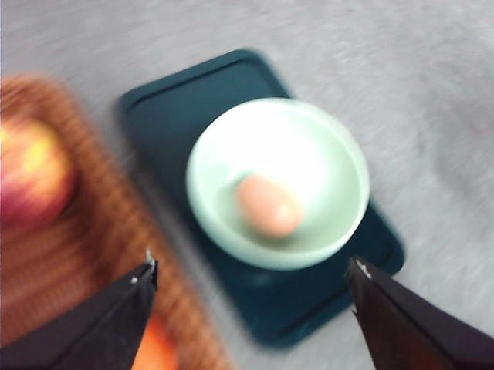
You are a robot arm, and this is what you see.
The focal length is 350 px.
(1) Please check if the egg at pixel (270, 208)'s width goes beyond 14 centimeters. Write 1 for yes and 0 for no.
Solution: 0
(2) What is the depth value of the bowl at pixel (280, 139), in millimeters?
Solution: Approx. 319 millimeters
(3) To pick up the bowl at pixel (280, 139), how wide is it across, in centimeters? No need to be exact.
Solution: Approx. 14 centimeters
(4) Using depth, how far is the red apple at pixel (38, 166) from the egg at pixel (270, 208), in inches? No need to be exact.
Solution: Approx. 7 inches
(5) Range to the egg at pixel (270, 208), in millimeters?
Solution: Approx. 313 millimeters
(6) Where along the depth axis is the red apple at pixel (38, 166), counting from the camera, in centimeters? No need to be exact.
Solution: Approx. 23 centimeters
